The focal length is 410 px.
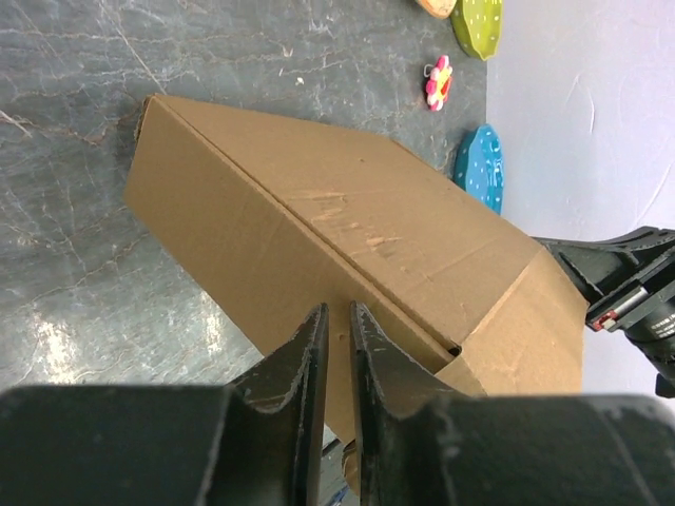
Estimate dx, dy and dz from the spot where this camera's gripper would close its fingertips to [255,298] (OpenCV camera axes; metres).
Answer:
(-0.036, 0.000, 0.027)

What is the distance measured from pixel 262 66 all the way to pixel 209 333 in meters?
0.20

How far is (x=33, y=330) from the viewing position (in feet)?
0.69

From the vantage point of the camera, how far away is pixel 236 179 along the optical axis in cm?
17.1

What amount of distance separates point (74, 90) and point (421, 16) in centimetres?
44.2

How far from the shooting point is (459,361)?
13.1 centimetres

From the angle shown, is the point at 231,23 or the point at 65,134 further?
the point at 231,23

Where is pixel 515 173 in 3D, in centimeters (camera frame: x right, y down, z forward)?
(31.8, -15.1, 76.4)

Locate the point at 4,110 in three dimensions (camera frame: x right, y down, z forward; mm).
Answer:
(-160, -68, 193)

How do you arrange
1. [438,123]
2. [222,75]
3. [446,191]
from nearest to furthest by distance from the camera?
[222,75], [446,191], [438,123]

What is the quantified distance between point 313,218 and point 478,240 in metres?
0.13

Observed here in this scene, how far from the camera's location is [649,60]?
2.057ft

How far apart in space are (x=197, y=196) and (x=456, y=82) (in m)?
0.55

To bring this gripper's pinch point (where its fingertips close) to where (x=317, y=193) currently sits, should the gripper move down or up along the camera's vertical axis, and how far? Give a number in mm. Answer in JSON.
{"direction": "up", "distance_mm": 47}

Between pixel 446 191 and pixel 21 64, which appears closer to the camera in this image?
pixel 21 64

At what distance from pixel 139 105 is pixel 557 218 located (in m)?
0.70

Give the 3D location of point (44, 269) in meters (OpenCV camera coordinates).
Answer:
(-0.154, 0.008, 0.211)

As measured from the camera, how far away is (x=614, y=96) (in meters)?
0.66

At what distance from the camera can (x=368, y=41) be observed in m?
0.43

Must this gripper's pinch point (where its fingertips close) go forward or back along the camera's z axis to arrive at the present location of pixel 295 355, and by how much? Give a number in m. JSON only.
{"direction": "back", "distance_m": 0.055}

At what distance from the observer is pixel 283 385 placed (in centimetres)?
7.7

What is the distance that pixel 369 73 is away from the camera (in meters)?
0.44

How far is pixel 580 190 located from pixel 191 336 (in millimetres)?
687

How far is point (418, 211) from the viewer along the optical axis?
0.801ft

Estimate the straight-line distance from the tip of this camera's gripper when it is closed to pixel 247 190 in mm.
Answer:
62

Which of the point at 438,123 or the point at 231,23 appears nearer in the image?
the point at 231,23

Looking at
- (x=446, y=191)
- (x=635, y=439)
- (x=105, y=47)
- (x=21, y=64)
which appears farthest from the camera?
(x=446, y=191)
